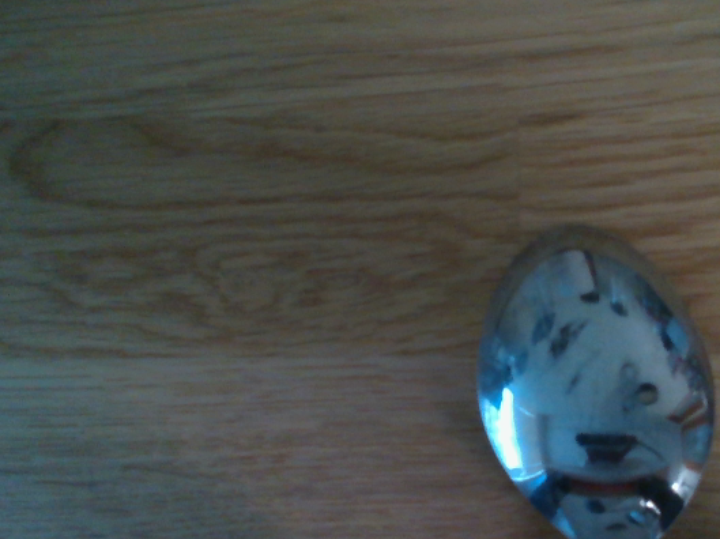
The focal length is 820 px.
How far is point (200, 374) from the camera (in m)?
0.178
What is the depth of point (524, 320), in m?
0.157
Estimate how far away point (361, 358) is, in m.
0.178
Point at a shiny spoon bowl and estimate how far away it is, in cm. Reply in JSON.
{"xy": [596, 381], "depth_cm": 14.9}
